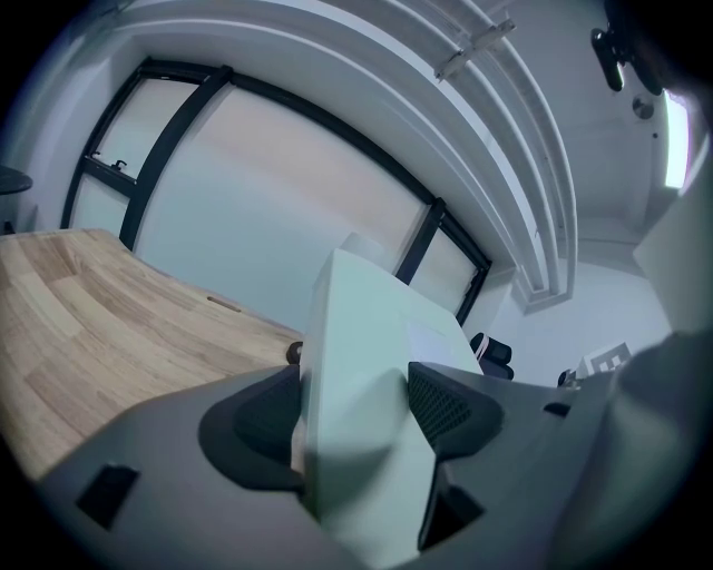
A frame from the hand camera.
How far into the scene is the spot at pixel 414,213, counting from the camera? [cm] Tell me briefly.
About 105.3 cm from the camera.
distance from camera to the spot at pixel 282,316? [cm] Answer in a sentence.
It's roughly 91.4 cm from the lens.
Depth estimate for the spot at pixel 217,338, please. [cm] Tell me briefly.
About 32.2 cm from the camera.
Depth estimate for the spot at pixel 410,237, please. [cm] Tell me briefly.
Looks like 108.3 cm.
From the camera, how far is the spot at pixel 404,272? [cm] Tell me briefly.
104.9 cm or so.
